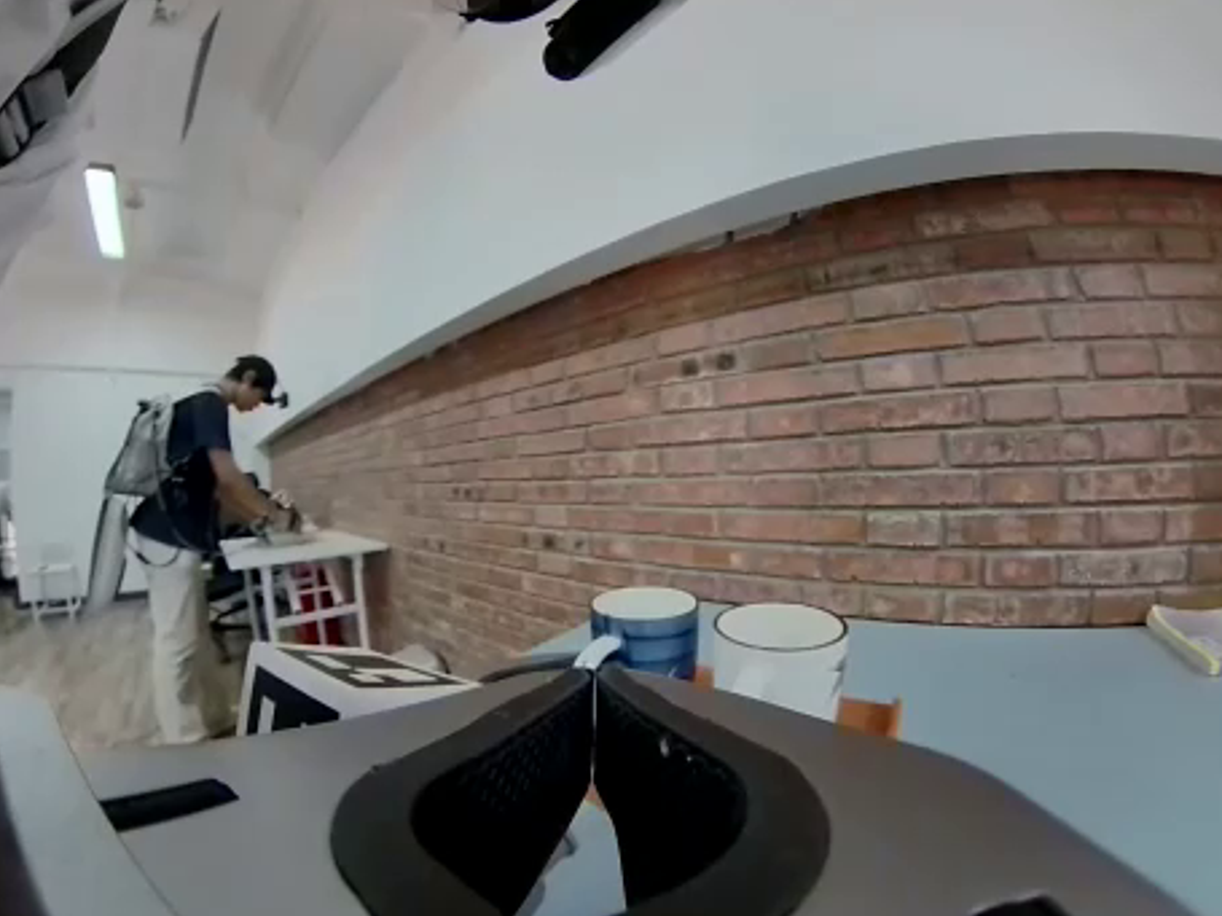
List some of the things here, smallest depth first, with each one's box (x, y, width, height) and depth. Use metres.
white mug: [714, 604, 135, 116], 0.183 m
orange wooden object: [693, 666, 209, 73], 0.240 m
blue mug: [591, 588, 107, 94], 0.249 m
white table: [223, 529, 166, 121], 1.184 m

